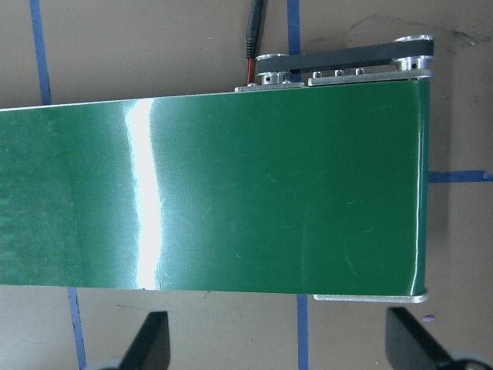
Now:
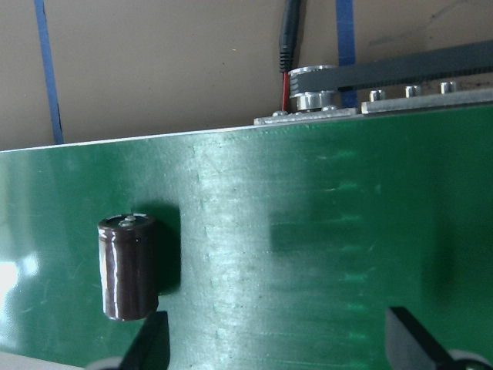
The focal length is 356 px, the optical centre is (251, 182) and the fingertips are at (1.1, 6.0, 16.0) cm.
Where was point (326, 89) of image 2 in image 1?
[282, 70]
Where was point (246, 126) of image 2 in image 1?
[230, 92]
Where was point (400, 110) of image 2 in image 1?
[332, 84]
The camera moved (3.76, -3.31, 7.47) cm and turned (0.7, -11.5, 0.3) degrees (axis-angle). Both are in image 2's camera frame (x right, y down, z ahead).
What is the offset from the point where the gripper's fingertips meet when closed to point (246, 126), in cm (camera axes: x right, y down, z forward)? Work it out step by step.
Match in image 1: (230, 92)
Lens distortion: small
With the camera's turn undone = (230, 92) rotated by (-0.7, 11.5, -0.3) degrees = (301, 96)
Shift in x = 301 − 246 = 55 px
Pixels from centre = 301 − 251 = 50 px
Depth = (focal length × move right − pixels from centre × move ahead) / shift = (356 × 3.76 − 50 × 7.47) / 55 = (1338.56 − 373.5) / 55 = 965.06 / 55 = 17.5 cm
Right of the camera = (x − centre x) × depth / focal length = (246 − 251) × 17.5 / 356 = -0.2 cm
Down from the camera = (y − centre y) × depth / focal length = (126 − 182) × 17.5 / 356 = -2.8 cm
From the fingertips = (right, down, depth) − fingertips = (-0.2, -2.8, 17.5) − (1.1, 6.0, 16.0) = (-1.3, -8.8, 1.5) cm
Is that point where the fingertips would close? no
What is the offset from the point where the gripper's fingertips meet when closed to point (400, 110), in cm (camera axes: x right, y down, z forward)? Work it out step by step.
Match in image 1: (332, 84)
Lens distortion: small
With the camera's turn undone = (332, 84) rotated by (-0.7, 11.5, -0.3) degrees = (411, 81)
Shift in y = 81 − 110 = -29 px
Pixels from centre = 81 − 182 = -101 px
Depth = (focal length × move down − pixels from centre × move ahead) / shift = (356 × (-3.31) − (-101) × 7.47) / (-29) = (-1178.36 − (-754.47)) / (-29) = -423.89 / (-29) = 14.6 cm
Right of the camera = (x − centre x) × depth / focal length = (400 − 251) × 14.6 / 356 = 6.1 cm
Down from the camera = (y − centre y) × depth / focal length = (110 − 182) × 14.6 / 356 = -3.0 cm
From the fingertips = (right, down, depth) − fingertips = (6.1, -3.0, 14.6) − (1.1, 6.0, 16.0) = (5.0, -9.0, -1.4) cm
Is that point where the fingertips would close? no
